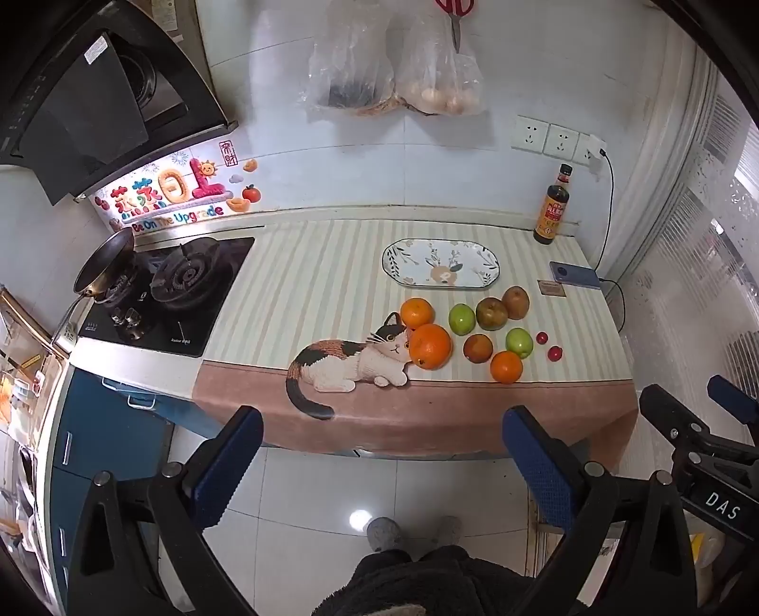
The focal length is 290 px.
Prompt: From the camera's view, the space between the dark sauce bottle @ (x=553, y=206) and the largest lies on which side of the largest, left or right?
Response: right

Prompt: Suppose something hits the phone on the side opposite the largest. Does the phone move right or left in the image?
Response: left

Prompt: Because of the dark sauce bottle @ (x=553, y=206), which side of the frame is the safe lane, right or left?
Response: left

